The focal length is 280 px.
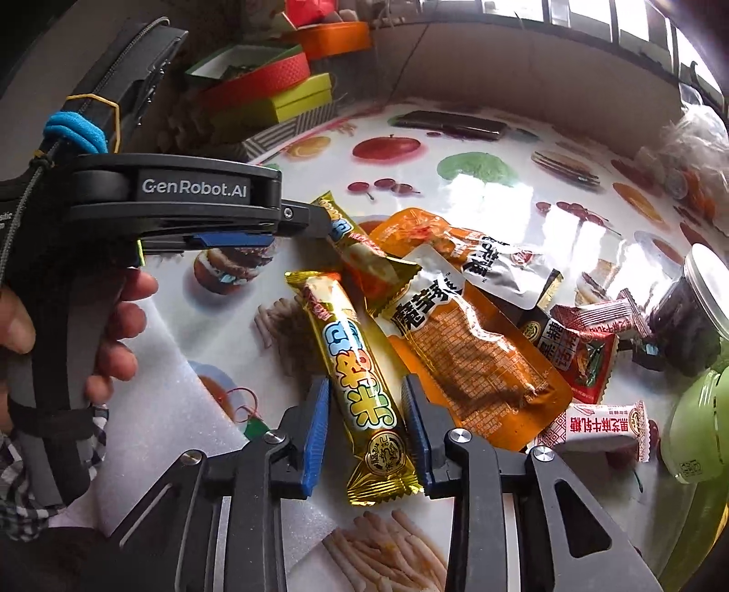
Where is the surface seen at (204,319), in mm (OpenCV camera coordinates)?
(-116, 7, 182)

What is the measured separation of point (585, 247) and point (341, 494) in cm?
23.0

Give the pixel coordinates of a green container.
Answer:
(697, 424)

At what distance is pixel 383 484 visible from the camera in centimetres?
9.0

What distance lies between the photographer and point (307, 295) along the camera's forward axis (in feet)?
0.467

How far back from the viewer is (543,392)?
0.096 m

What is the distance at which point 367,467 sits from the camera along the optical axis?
9.4cm

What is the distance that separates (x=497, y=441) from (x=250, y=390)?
12.7 cm

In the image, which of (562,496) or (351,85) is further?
(351,85)

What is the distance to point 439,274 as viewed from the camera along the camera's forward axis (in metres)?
0.148

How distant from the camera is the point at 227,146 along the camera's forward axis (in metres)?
0.391

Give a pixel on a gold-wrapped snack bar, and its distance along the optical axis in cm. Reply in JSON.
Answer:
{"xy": [365, 387], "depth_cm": 11.2}

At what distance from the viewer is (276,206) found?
0.286ft

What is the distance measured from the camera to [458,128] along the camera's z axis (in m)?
0.315

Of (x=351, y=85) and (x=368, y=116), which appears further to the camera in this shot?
(x=351, y=85)

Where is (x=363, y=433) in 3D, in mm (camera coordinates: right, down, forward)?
(0, 47, 101)

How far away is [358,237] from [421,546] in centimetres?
16.3

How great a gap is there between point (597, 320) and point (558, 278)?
41 mm
